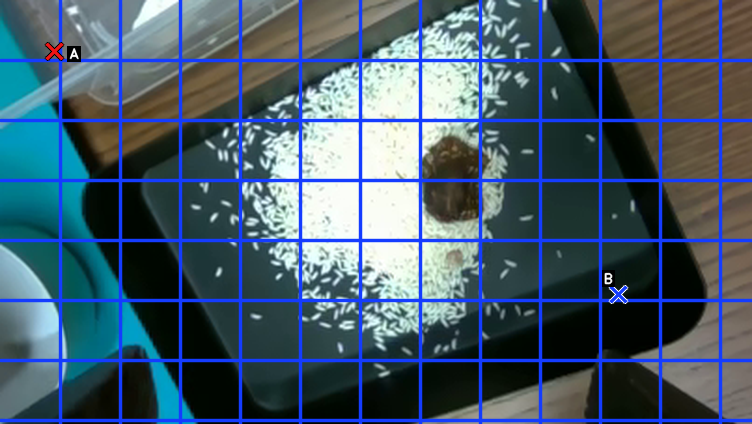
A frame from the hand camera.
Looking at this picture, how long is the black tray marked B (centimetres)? Roughly 28.1 centimetres at its longest.
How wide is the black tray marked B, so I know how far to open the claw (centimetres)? 20.0 centimetres or so.
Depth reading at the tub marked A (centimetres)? Estimated at 34.3 centimetres.
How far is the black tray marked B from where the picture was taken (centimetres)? 31.4 centimetres from the camera.
